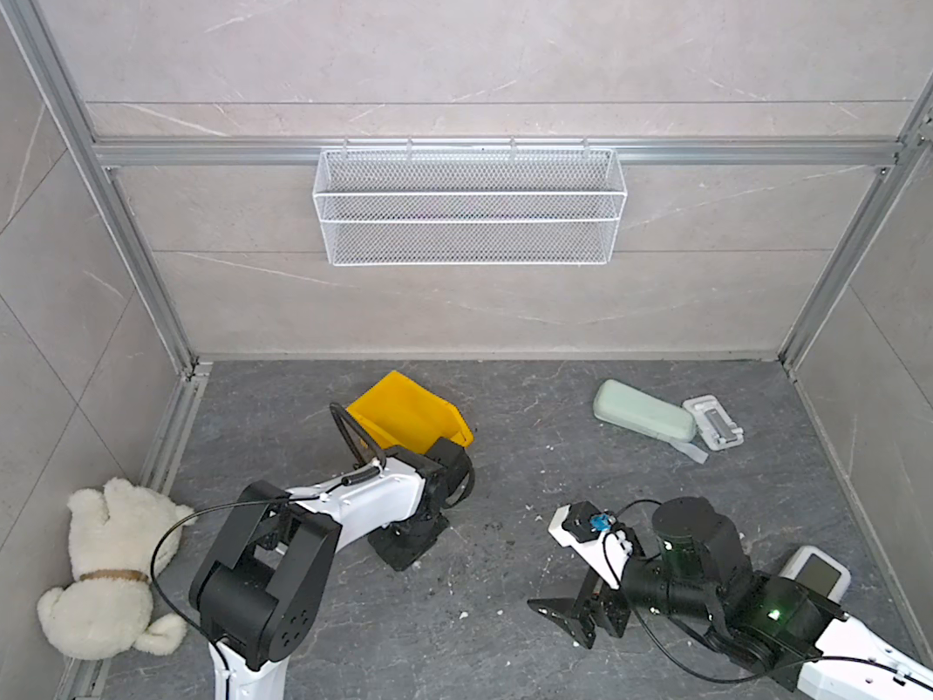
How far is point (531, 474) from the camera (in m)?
1.068
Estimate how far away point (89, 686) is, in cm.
86.6
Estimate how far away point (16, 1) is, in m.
0.776
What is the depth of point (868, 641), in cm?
51.5
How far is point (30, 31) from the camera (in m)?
0.801
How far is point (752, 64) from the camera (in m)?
0.865
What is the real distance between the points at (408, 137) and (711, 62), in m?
0.427
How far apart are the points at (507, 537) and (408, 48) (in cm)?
70.6
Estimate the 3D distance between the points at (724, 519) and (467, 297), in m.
0.705
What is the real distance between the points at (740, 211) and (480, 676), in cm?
82.9
